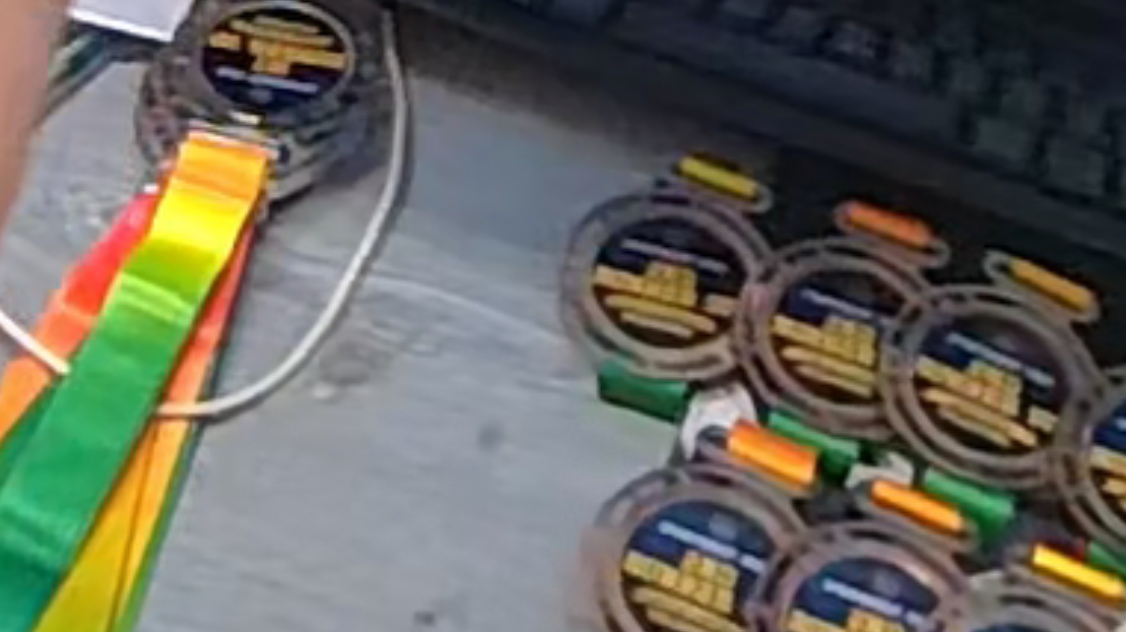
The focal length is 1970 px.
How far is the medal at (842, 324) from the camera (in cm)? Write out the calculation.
Opposite edges: (880, 208), (802, 431)
Real size ~ 7.0 cm
Size in the image = sqrt((880 - 802)**2 + (431 - 208)**2) = 236 px
Depth = focal length * real size / size in the image = 1970 * 7.0 / 236 = 58.4 cm
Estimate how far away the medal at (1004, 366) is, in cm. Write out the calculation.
Opposite edges: (991, 257), (991, 494)
Real size ~ 6.9 cm
Size in the image = 494 - 257 = 237 px
Depth = focal length * real size / size in the image = 1970 * 6.9 / 237 = 57.4 cm
